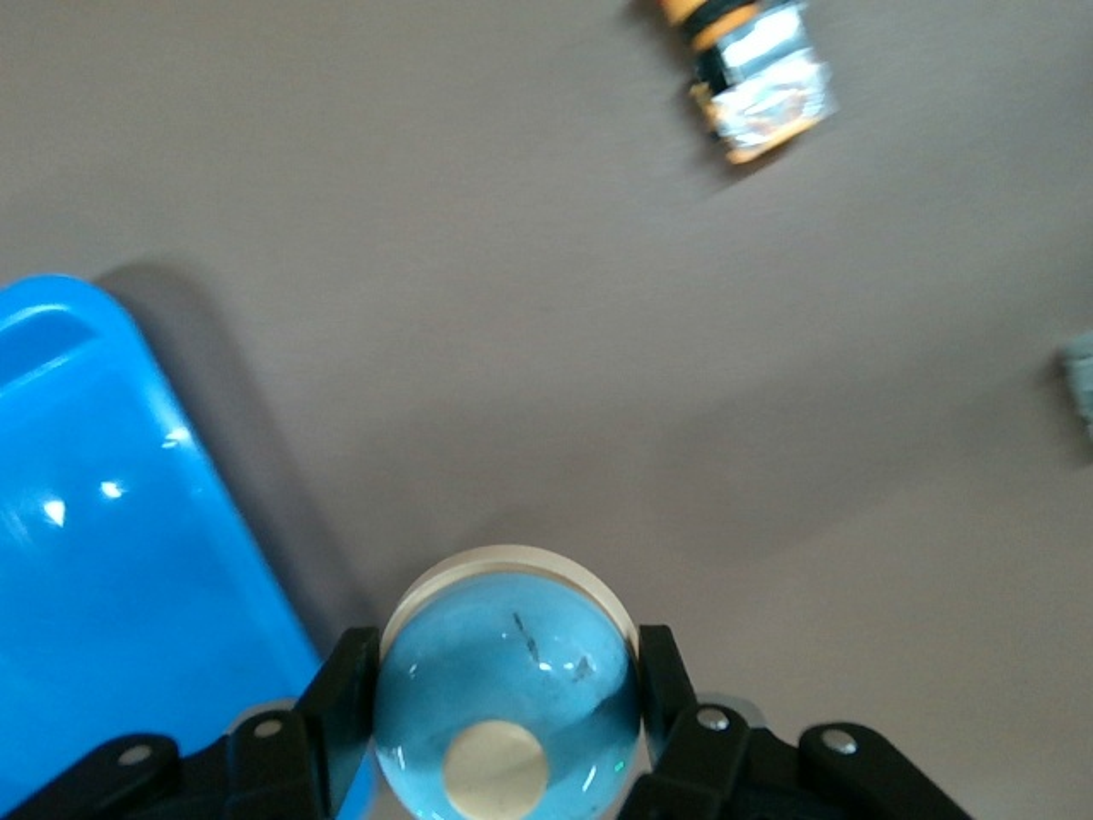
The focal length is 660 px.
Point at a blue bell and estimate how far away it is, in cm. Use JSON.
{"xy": [502, 691], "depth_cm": 12.7}
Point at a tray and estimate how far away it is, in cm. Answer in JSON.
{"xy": [101, 564], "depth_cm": 30.0}
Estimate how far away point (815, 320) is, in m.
0.26
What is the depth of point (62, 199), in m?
0.28
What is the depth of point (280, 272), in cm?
27.5
